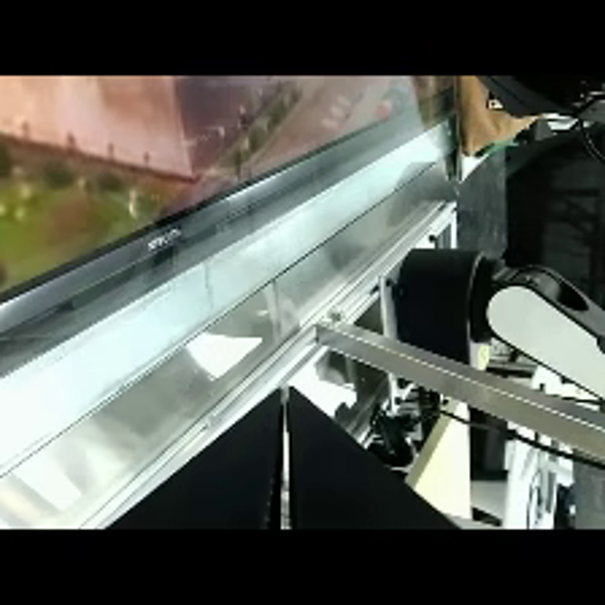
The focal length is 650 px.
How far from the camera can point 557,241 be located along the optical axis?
1.555 m

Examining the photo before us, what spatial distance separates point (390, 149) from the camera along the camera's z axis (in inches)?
25.66

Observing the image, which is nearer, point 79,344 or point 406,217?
point 79,344

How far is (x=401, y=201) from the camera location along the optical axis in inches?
26.90

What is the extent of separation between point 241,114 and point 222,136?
1.05 inches

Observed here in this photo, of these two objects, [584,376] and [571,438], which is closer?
[571,438]

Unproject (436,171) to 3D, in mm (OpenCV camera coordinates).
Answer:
(183, -168, 771)

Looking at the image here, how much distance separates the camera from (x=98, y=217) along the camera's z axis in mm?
338

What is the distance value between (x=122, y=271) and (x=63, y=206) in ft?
0.171

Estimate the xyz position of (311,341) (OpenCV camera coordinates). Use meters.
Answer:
(0.023, 0.022, 0.499)

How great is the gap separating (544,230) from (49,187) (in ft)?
4.815

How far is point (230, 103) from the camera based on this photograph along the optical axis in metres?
0.424

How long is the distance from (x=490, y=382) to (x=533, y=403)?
0.031 metres

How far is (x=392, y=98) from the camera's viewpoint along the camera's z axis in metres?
0.643

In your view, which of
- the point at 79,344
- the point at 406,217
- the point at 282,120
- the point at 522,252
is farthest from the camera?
the point at 522,252

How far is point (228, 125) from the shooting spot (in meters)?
0.424

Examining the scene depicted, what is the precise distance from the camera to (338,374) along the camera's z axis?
0.570 metres

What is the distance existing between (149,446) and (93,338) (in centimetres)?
8.5

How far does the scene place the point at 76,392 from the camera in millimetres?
322

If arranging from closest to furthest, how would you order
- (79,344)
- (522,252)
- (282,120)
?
(79,344) → (282,120) → (522,252)

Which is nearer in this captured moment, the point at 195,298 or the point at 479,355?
the point at 195,298

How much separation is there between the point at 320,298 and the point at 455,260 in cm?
16.2

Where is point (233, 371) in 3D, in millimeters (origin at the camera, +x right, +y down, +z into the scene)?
(-33, 40, 444)
